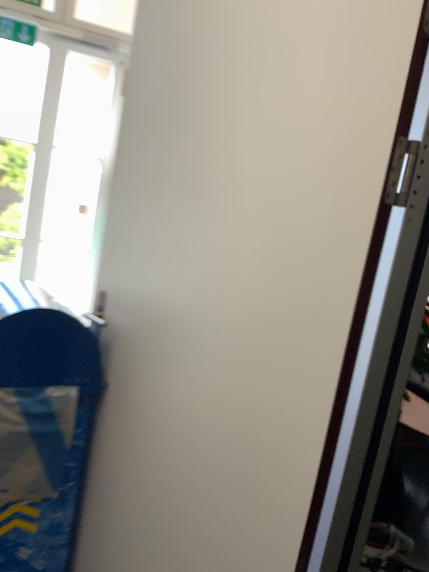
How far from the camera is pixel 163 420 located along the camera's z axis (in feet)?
4.17

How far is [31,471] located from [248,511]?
0.72 m

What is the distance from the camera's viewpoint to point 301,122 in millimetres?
984

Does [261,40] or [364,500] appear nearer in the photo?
[364,500]

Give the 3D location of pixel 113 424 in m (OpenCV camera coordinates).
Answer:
(-0.30, 0.42, 1.45)

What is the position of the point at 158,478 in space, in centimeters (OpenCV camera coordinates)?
(-15, 51, 128)

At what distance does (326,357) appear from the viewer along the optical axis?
36.1 inches

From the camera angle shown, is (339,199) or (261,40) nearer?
(339,199)

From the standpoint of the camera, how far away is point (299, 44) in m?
1.00

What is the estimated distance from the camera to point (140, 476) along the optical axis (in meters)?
1.34

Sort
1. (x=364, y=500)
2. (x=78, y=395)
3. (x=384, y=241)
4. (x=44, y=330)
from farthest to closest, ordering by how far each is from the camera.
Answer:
(x=78, y=395)
(x=44, y=330)
(x=364, y=500)
(x=384, y=241)

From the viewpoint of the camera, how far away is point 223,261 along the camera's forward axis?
1.13 metres

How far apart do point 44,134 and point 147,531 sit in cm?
346

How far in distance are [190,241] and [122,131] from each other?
49cm

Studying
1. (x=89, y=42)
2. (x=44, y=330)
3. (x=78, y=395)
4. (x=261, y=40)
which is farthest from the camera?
(x=89, y=42)

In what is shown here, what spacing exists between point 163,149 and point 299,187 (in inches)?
19.4

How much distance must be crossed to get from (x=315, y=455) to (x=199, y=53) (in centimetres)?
99

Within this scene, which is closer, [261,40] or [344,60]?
[344,60]

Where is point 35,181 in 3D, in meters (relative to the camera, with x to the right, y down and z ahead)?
(-1.47, -0.85, 3.96)

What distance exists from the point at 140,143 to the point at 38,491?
108 centimetres

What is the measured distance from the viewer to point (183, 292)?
4.05 ft

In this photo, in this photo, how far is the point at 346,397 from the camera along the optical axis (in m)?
0.96

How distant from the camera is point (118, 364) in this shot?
1.45 meters
